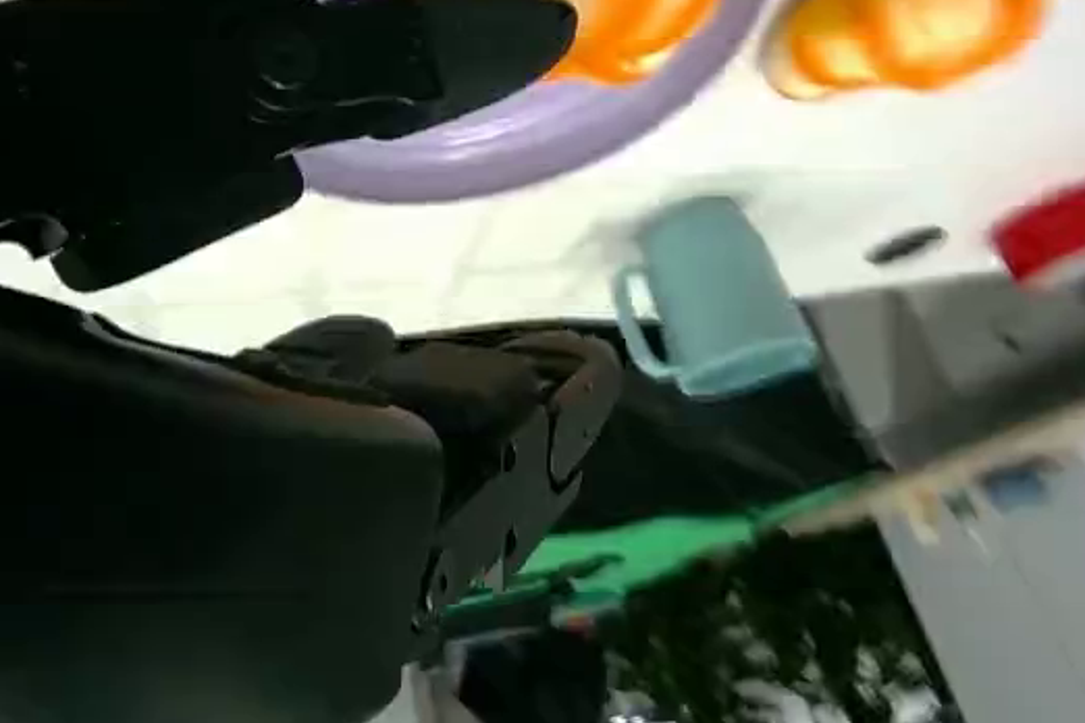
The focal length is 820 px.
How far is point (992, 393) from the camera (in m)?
1.935
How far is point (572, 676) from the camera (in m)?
3.246
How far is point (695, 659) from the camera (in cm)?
385.8
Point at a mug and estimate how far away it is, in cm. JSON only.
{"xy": [734, 327], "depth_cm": 42.6}
